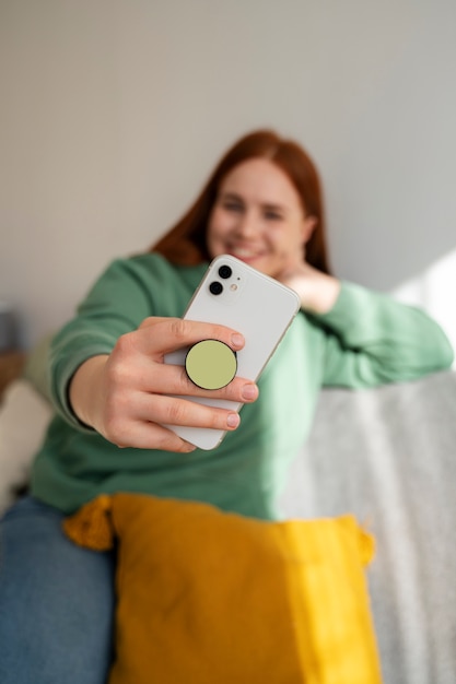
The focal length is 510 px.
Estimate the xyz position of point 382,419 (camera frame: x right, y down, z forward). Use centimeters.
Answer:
(27, 13, 89)

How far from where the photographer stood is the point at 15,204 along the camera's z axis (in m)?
1.54

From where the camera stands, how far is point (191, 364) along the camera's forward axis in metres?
0.38

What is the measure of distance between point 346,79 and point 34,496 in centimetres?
96

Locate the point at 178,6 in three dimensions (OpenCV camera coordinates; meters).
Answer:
(-0.11, -0.76, 1.17)

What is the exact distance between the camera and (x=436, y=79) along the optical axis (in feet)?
2.99

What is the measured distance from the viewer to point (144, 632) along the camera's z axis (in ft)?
1.97

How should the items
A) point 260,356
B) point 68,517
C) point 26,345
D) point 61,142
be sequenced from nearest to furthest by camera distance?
1. point 260,356
2. point 68,517
3. point 61,142
4. point 26,345

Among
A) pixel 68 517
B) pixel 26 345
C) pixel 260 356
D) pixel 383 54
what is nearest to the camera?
pixel 260 356

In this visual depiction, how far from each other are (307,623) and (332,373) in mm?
498

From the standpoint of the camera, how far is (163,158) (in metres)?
1.27

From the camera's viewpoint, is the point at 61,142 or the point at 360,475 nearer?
the point at 360,475

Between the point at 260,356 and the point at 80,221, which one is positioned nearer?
the point at 260,356

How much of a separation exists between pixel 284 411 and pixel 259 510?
0.17 meters

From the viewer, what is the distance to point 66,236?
1.49 m

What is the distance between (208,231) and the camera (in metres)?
0.98

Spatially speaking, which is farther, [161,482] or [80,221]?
[80,221]

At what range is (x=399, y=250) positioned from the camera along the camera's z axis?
1027mm

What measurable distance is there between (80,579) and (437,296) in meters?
0.80

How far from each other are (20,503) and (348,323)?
2.11 feet

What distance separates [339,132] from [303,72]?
0.47ft

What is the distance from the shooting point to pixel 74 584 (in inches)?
26.0

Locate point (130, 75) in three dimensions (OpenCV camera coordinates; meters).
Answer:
(-0.24, -0.66, 1.27)
